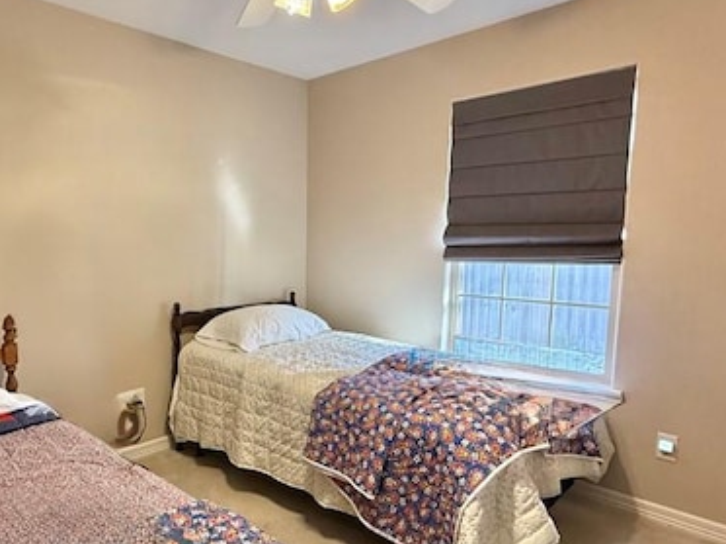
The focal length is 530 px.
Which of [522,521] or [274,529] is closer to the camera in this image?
[522,521]

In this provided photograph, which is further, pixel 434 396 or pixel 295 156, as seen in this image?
pixel 295 156

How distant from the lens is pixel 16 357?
2.34 meters

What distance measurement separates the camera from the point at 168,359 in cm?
310

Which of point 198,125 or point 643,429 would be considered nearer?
point 643,429

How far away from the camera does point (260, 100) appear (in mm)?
3612

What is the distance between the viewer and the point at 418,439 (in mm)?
1960

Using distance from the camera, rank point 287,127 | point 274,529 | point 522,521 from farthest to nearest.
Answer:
point 287,127 → point 274,529 → point 522,521

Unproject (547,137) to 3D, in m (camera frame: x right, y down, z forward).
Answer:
(0.93, -0.69, 2.96)

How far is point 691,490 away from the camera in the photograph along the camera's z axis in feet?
8.61

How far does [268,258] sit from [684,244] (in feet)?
7.78

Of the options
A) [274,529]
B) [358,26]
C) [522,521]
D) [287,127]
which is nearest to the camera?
[522,521]

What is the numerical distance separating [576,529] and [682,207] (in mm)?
1544

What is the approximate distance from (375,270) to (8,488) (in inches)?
103

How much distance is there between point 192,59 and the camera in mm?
3165

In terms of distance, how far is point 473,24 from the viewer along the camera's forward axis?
3098 mm

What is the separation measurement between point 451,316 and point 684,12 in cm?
182

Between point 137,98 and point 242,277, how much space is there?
4.23 ft

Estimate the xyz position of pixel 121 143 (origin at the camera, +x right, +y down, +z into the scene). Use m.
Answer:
(-1.34, -0.71, 2.83)

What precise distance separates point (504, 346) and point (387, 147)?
4.80ft

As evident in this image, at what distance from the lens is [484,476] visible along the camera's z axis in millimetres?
1804

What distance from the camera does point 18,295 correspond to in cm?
243

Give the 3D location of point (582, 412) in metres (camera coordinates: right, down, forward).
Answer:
(0.90, 0.60, 2.36)
